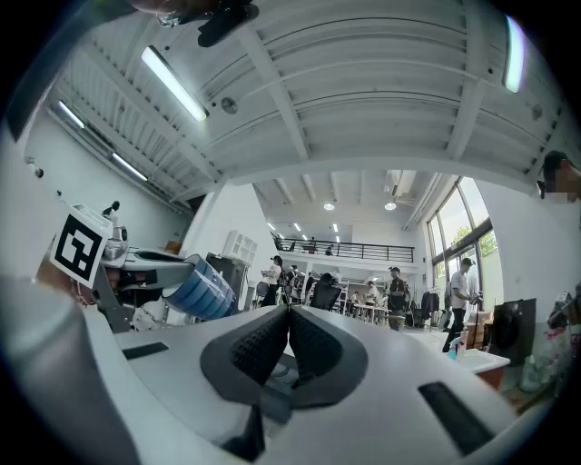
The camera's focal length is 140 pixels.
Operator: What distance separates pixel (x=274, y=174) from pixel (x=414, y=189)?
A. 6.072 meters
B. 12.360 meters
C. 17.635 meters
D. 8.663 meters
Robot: A.
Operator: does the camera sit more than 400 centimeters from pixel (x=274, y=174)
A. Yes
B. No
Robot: B.
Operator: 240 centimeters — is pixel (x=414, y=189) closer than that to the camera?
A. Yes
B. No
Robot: B.
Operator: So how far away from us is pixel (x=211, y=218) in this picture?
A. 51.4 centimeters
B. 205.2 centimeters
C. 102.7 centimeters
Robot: B.
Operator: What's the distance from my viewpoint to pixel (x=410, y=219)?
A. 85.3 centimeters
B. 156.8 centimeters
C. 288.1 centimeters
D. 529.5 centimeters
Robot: D.
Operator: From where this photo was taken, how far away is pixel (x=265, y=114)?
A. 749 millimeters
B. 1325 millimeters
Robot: B.
